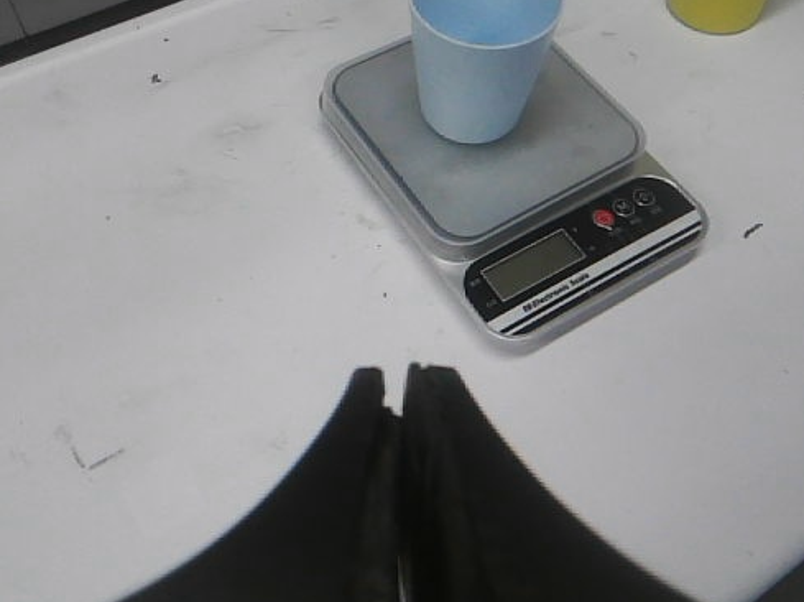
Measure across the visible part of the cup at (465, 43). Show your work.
Real size ~ 6.5 cm
Endpoints: (413, 43), (549, 43)
Size in pixels = 549 - 413 = 136 px
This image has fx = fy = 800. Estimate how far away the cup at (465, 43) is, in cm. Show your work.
Distance = focal length * real size / size in pixels = 800 * 6.5 / 136 = 38.2 cm
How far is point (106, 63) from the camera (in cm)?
52.0
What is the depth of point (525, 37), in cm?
41.9
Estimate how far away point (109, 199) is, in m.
0.461
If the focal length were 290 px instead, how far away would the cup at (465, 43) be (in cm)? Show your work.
Distance = focal length * real size / size in pixels = 290 * 6.5 / 136 = 13.9 cm
